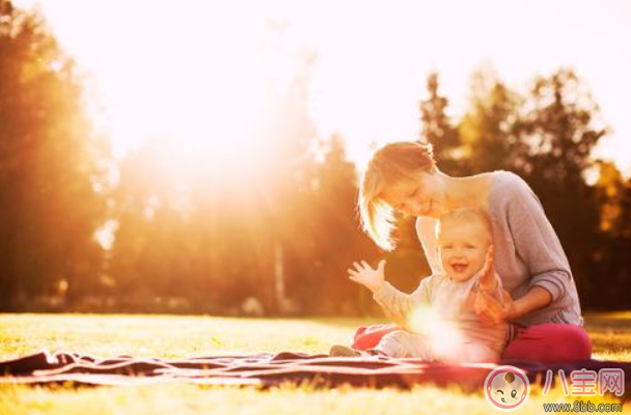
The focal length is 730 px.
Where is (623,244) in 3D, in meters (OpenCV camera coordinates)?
(15.98, 1.91, 37.78)

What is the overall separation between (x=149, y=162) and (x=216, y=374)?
115 feet

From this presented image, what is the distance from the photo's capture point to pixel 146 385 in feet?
12.3

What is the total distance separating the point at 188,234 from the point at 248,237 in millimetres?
4264

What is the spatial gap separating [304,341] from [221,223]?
80.4 feet

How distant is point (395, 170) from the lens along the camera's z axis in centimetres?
537

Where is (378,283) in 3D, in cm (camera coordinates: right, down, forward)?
(47, 57, 541)

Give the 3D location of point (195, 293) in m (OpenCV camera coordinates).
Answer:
(-5.94, 4.24, 36.03)

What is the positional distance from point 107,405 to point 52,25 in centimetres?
3076

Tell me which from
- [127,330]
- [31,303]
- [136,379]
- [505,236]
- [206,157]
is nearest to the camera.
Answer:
[136,379]

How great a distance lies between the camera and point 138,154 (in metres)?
37.9

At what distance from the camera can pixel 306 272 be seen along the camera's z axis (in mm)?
33594

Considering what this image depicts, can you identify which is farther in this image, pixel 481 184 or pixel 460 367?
pixel 481 184

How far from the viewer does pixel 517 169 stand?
3875cm

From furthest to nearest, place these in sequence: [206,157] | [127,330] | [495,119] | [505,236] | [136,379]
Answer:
[495,119] → [206,157] → [127,330] → [505,236] → [136,379]

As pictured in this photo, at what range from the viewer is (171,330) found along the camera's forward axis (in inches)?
460

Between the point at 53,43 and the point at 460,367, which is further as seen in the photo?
the point at 53,43

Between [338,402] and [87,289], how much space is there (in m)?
34.5

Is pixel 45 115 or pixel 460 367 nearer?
pixel 460 367

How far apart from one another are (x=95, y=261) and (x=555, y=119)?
2579cm

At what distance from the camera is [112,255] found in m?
39.4

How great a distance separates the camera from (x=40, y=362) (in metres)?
4.52

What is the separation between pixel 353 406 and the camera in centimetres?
326
